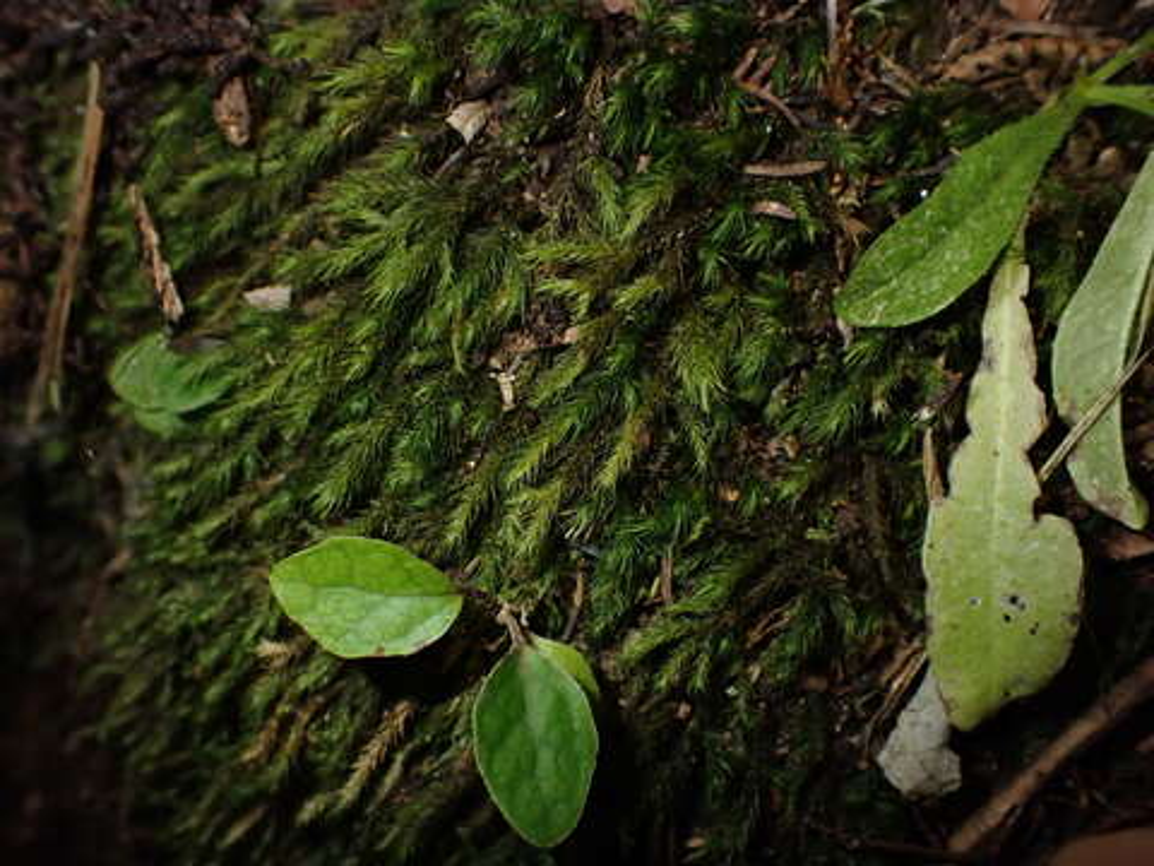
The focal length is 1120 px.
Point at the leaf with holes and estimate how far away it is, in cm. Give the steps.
Location: (1001, 532)
Edge pixels: (982, 720), (1015, 248)
Apparent span = √((1015 − 982)² + (720 − 248)²) = 473 px
Actual span ≈ 4.9 cm
Depth = focal length × actual span ÷ apparent span = 1120 × 4.9 ÷ 473 = 11.6 cm
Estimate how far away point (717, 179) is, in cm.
12.0
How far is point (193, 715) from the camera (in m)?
0.14
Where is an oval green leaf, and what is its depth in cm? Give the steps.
Location: (955, 227)
Edge pixels: (859, 323), (1078, 99)
Apparent span = √((1078 − 859)² + (323 − 99)²) = 313 px
Actual span ≈ 3.3 cm
Depth = focal length × actual span ÷ apparent span = 1120 × 3.3 ÷ 313 = 11.8 cm
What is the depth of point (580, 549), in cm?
12.3
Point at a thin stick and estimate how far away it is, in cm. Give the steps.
Location: (68, 261)
Edge pixels: (39, 419), (97, 68)
Apparent span = √((97 − 39)² + (419 − 68)²) = 356 px
Actual span ≈ 4.9 cm
Depth = focal length × actual span ÷ apparent span = 1120 × 4.9 ÷ 356 = 15.4 cm
